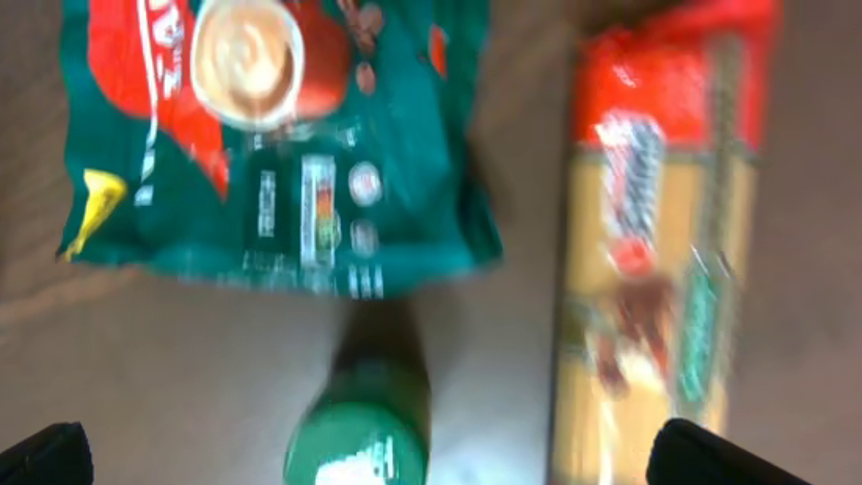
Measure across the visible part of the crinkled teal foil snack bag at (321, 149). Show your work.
Physical size ≈ 20.9 cm
Opposite edges: (68, 149), (465, 149)
Size in pixels = 465 - 68 = 397 px
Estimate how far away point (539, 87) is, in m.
0.269
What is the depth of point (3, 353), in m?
0.343
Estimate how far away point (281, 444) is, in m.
0.325
